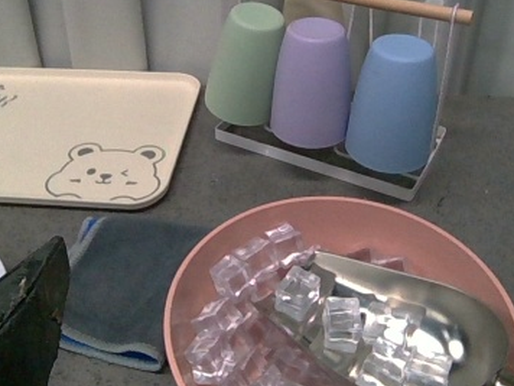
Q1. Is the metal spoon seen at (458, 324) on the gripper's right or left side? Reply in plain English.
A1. Right, I think.

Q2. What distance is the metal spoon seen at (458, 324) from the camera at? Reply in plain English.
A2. Roughly 315 millimeters from the viewpoint.

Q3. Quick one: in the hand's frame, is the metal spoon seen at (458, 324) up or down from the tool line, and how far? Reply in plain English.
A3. Move 185 millimeters down.

